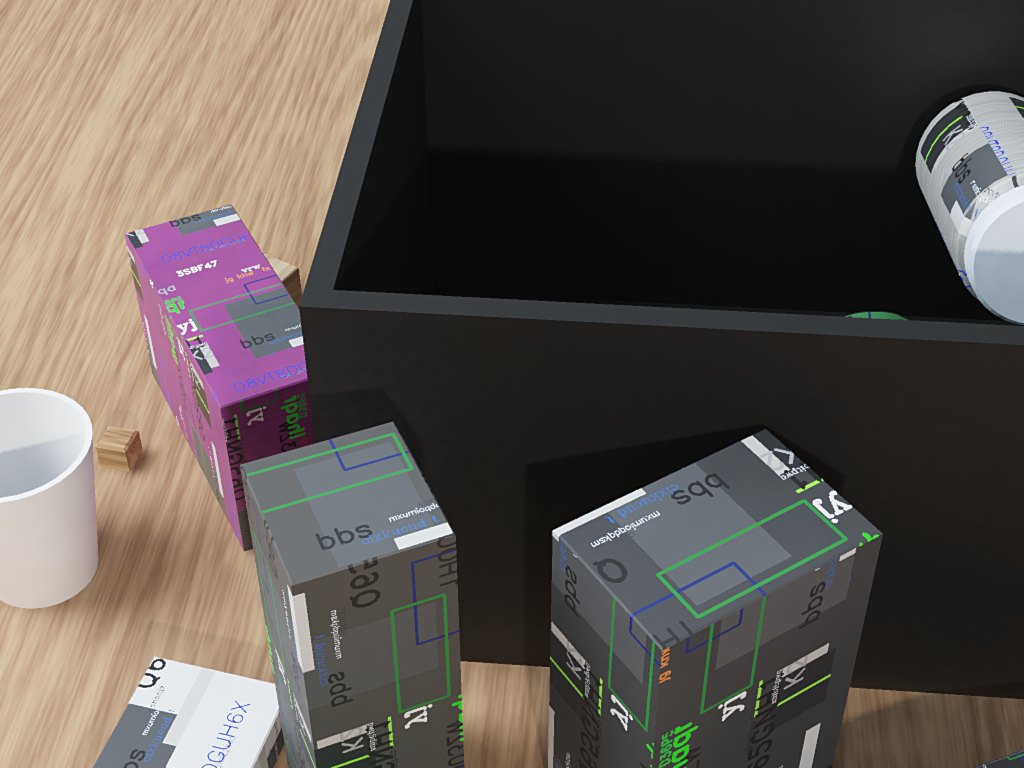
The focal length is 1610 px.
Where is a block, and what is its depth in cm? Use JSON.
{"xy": [119, 448], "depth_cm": 88.4}
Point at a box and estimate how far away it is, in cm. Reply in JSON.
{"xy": [358, 603], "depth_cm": 59.5}
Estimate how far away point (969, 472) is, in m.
0.682
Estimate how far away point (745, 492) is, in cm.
64.0
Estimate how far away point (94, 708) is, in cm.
77.4
